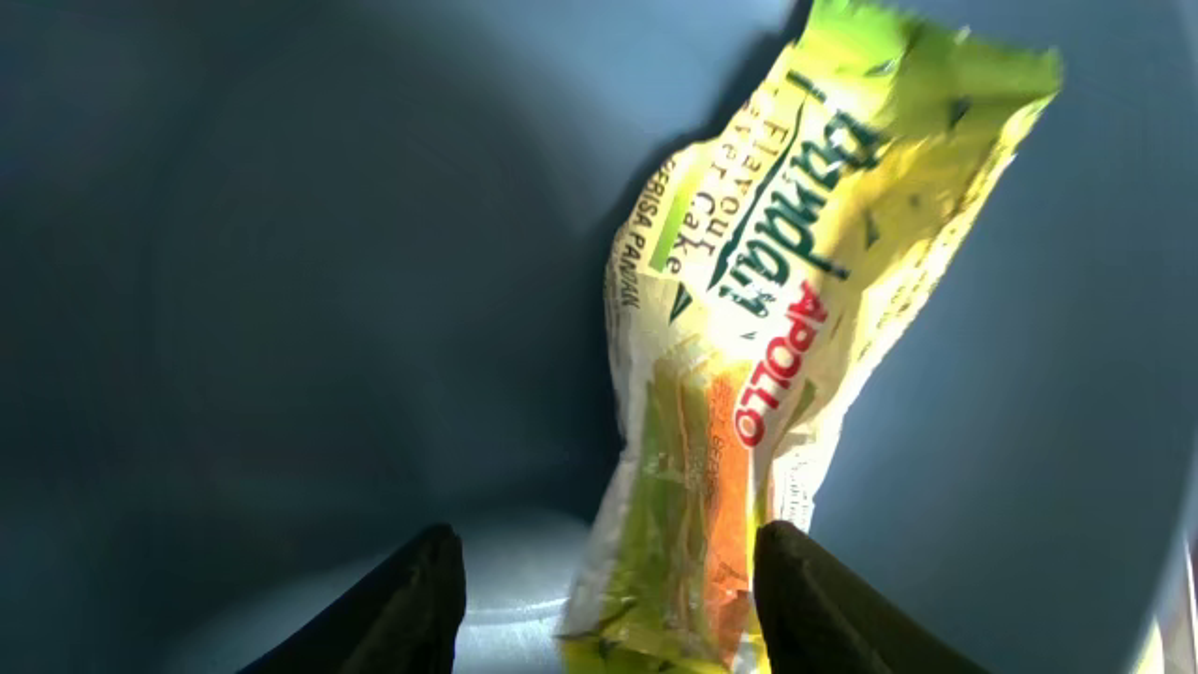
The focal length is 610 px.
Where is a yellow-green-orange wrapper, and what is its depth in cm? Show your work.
Pixel: (792, 233)
Edge pixels: (610, 260), (861, 387)
Size in pixels = √((861 − 610)² + (387 − 260)²) = 281 px
Physical size ≈ 4.7 cm
Depth = focal length × physical size / size in pixels = 610 × 4.7 / 281 = 10.2 cm
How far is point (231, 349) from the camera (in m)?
0.10
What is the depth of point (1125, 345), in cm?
9.9
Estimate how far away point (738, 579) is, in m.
0.10
